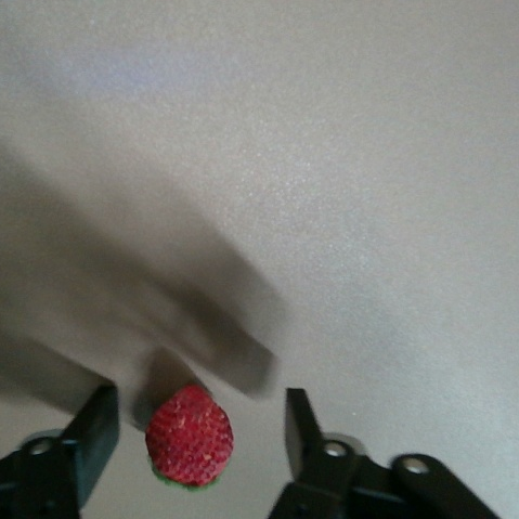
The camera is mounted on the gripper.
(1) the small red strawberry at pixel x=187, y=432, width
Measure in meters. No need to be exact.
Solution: approx. 0.03 m
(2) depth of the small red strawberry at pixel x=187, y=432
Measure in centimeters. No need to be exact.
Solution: approx. 14 cm
